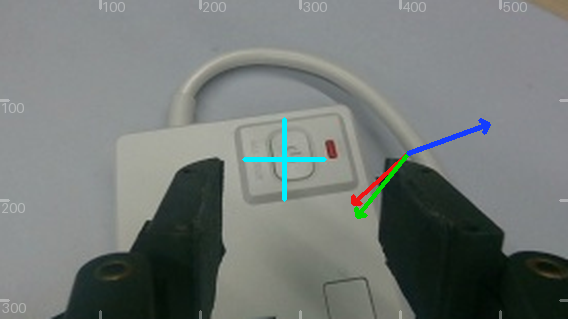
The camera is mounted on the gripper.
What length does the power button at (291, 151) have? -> 19 mm
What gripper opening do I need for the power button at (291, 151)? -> 13 mm
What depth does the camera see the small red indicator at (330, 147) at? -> 152 mm
